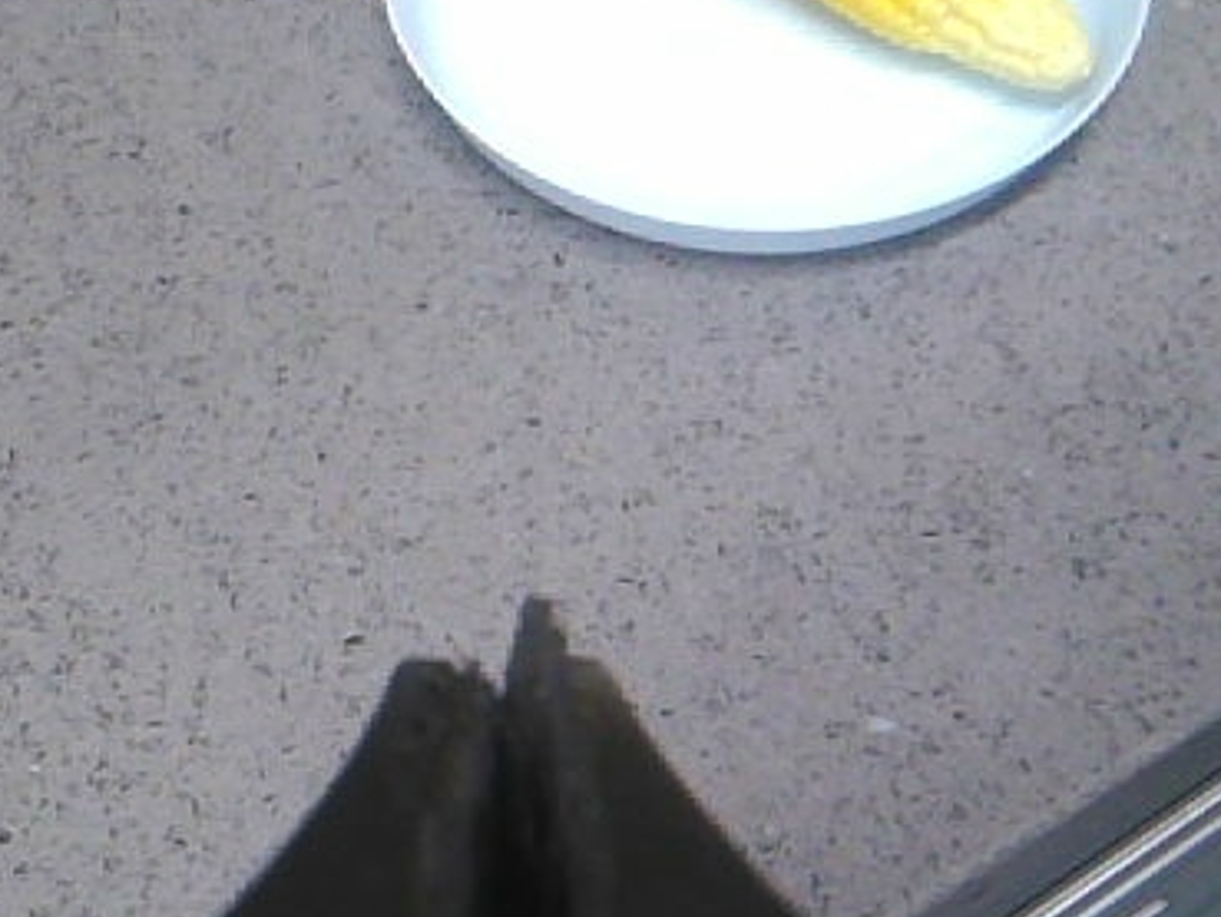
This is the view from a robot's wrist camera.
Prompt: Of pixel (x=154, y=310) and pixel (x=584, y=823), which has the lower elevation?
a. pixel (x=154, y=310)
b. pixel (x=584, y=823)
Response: a.

